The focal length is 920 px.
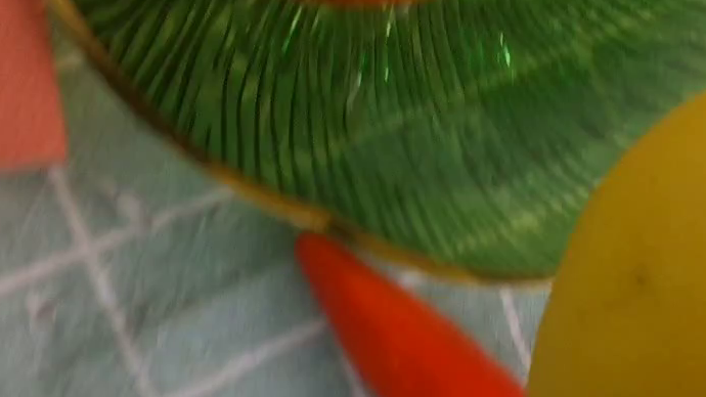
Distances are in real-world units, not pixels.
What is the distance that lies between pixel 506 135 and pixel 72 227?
113 mm

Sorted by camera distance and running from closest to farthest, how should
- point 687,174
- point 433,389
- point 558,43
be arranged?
point 687,174 → point 433,389 → point 558,43

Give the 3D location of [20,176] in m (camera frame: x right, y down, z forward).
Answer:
(-0.078, -0.005, 0.227)

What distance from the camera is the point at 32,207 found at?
0.745 ft

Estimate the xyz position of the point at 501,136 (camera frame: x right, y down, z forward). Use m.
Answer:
(0.040, -0.017, 0.249)

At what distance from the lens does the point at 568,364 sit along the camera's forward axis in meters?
0.10

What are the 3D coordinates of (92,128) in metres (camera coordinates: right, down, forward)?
(-0.063, -0.017, 0.232)

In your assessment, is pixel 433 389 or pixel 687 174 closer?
pixel 687 174

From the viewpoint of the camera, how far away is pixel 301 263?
23.0 centimetres

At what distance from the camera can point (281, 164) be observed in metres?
0.23

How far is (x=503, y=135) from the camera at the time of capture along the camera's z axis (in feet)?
0.82

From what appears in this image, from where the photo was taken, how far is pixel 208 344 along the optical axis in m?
0.24

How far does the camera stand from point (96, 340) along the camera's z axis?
0.752 feet

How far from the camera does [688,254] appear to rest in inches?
3.71

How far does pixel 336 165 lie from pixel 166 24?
51 mm

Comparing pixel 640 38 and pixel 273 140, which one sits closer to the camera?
pixel 273 140

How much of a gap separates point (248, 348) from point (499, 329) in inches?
2.86

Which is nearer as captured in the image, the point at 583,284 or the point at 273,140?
the point at 583,284

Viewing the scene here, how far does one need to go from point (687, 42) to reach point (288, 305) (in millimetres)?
134

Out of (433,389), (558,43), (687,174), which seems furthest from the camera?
(558,43)

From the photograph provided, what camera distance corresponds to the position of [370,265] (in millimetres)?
241

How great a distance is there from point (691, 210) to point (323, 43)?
0.532 feet
